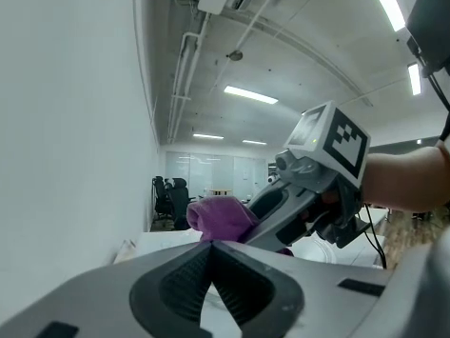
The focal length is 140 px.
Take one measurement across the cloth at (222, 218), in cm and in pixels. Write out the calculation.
Physical size ≈ 7.7 cm
Edges: (186, 218), (257, 218)
Size in the image = 257 - 186 = 71 px
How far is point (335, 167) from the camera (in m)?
0.10
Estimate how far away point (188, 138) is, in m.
5.48
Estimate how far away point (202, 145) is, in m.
5.54
